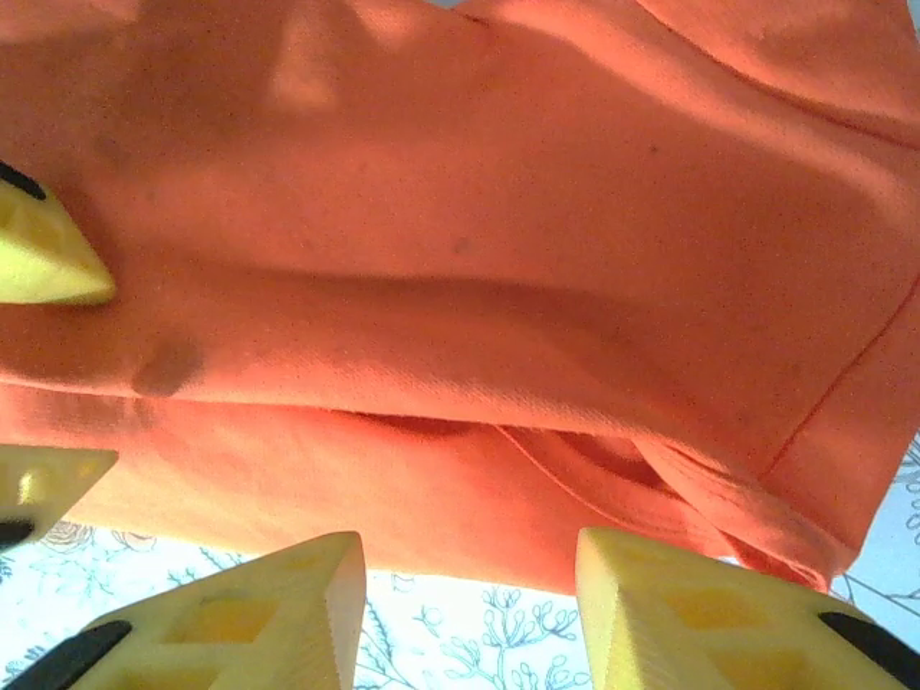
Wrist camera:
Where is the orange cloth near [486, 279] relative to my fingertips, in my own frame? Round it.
Right: 0 in, up: 1 in, forward: 4 in
